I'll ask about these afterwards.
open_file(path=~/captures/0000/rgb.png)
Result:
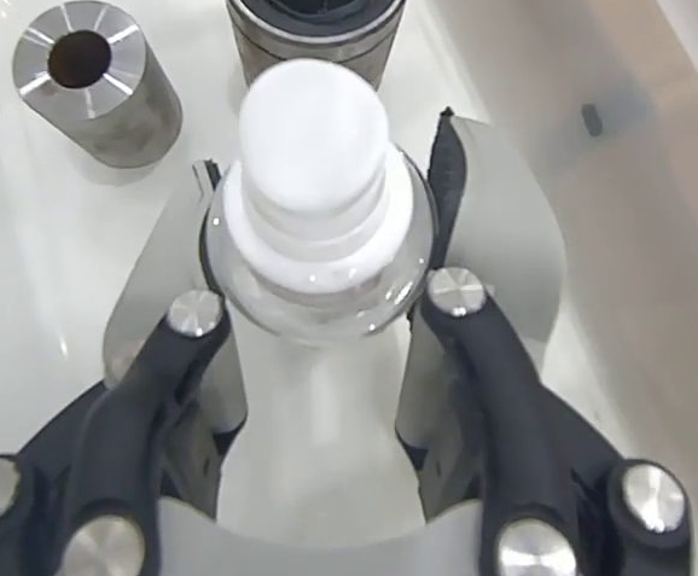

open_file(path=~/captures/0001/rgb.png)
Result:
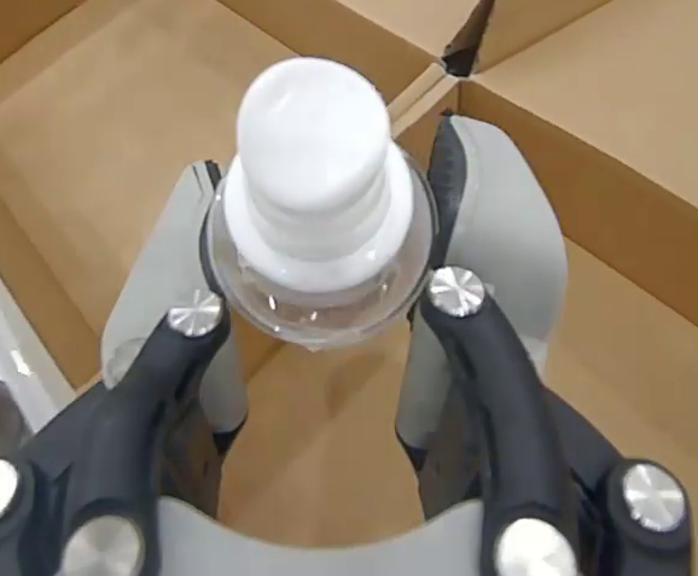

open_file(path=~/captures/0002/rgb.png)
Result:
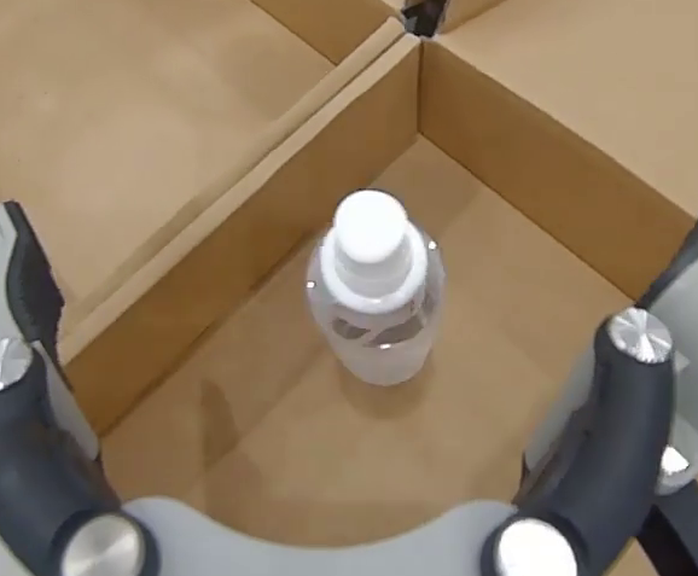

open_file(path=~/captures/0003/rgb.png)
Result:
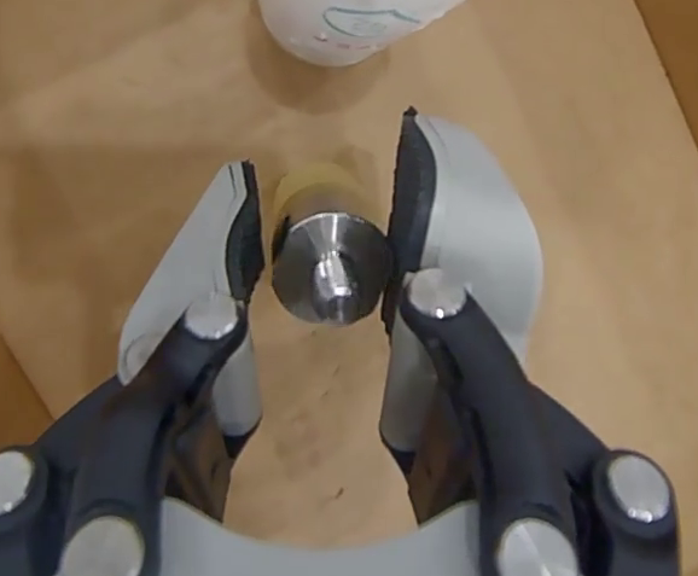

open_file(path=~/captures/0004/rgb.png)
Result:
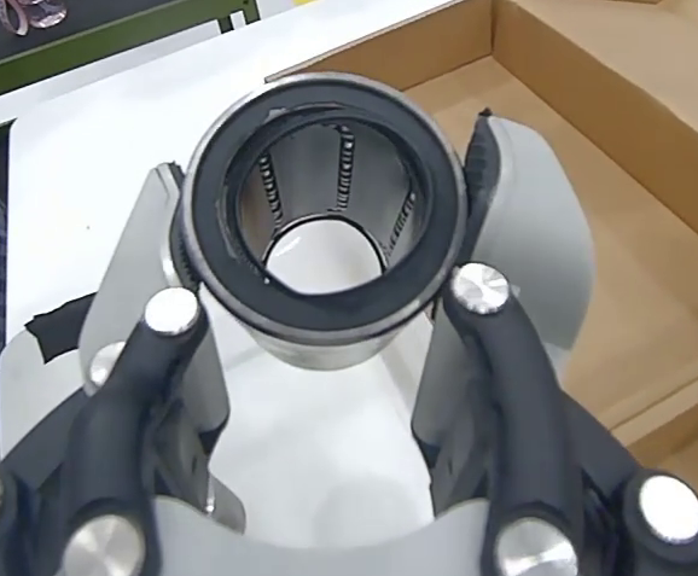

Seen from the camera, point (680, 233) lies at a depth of 14.6 in.
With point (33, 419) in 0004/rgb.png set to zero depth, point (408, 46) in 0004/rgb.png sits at 5.8 in.
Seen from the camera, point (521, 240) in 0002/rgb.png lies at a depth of 10.1 in.
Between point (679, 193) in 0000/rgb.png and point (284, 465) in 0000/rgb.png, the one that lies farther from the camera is point (284, 465) in 0000/rgb.png.
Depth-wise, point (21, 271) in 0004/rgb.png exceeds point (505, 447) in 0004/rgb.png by 14.8 in.
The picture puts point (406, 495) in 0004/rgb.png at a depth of 12.9 in.
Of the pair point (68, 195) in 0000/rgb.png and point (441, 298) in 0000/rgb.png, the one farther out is point (68, 195) in 0000/rgb.png.
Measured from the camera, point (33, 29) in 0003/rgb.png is 5.3 in away.
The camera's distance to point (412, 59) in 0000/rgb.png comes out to 8.2 in.
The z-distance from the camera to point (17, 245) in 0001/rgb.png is 12.4 in.
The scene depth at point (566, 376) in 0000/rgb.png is 8.1 in.
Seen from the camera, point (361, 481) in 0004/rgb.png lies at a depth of 13.2 in.
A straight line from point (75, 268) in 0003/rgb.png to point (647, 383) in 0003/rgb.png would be 6.9 in long.
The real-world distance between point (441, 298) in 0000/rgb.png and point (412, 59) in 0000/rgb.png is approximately 5.8 in.
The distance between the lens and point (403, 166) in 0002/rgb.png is 10.6 in.
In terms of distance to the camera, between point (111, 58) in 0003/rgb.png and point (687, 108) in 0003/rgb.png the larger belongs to point (687, 108) in 0003/rgb.png.
